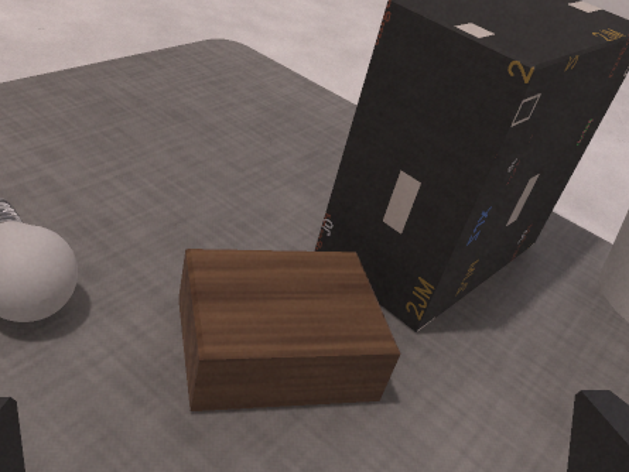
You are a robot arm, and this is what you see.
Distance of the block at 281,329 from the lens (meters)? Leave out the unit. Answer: 0.155
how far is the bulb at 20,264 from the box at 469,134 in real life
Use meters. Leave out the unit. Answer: 0.113
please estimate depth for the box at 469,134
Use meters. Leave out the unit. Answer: 0.161
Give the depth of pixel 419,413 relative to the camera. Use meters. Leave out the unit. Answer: 0.172
